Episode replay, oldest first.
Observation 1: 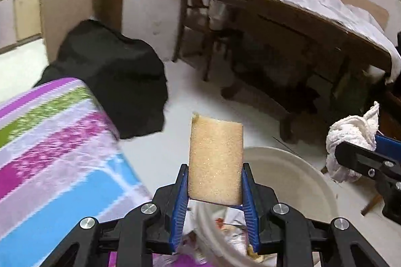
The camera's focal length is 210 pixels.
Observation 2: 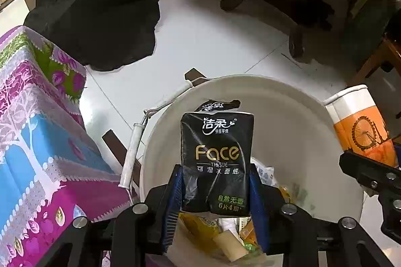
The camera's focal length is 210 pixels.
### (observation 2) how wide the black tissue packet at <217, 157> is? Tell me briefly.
About 3.7 centimeters.

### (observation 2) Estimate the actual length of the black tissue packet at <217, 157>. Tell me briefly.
I'd say 5.8 centimeters.

